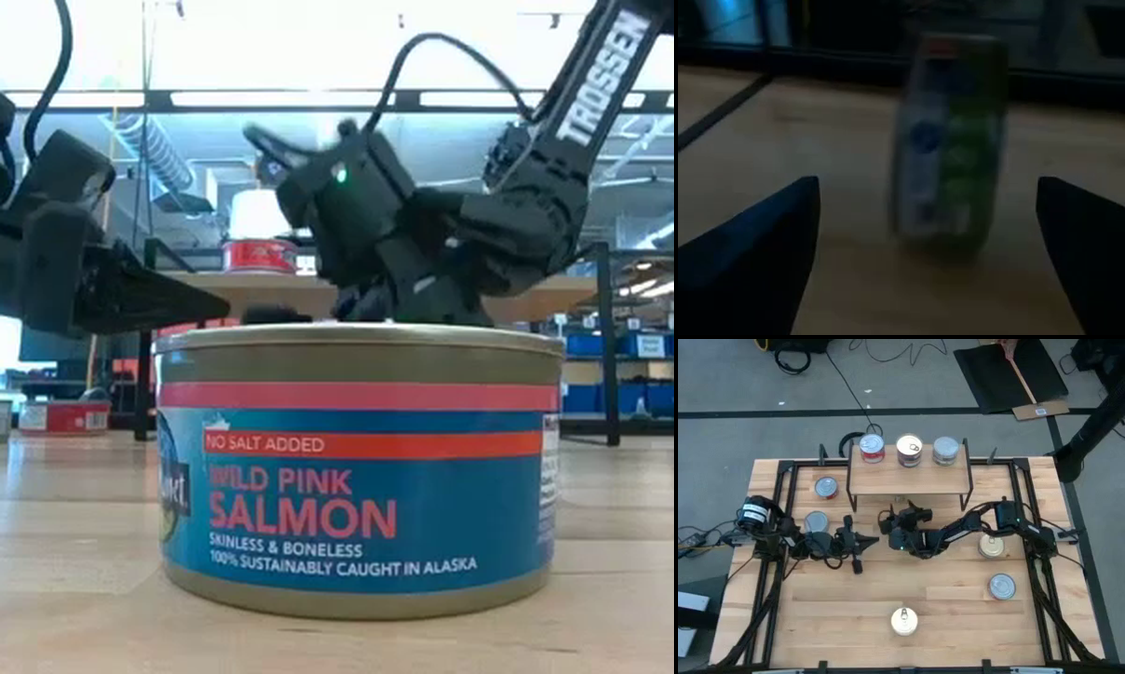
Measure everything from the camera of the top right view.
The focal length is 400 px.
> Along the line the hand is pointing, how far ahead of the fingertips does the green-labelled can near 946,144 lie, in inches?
0.6 in forward.
